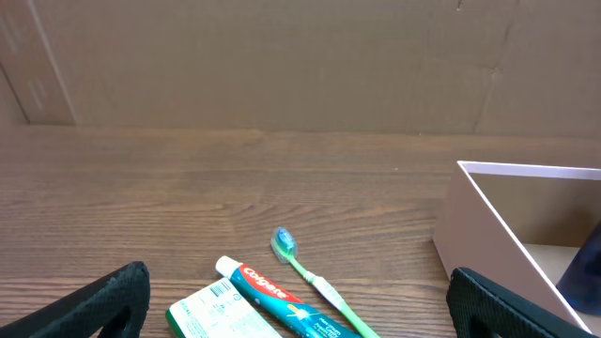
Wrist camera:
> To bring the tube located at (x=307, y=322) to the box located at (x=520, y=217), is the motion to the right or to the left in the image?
Right
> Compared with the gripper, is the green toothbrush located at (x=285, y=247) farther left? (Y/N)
Y
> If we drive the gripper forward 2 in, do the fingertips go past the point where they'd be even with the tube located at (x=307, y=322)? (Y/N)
N
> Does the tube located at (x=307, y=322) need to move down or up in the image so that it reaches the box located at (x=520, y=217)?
Up
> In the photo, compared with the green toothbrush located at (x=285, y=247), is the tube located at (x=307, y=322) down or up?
Down
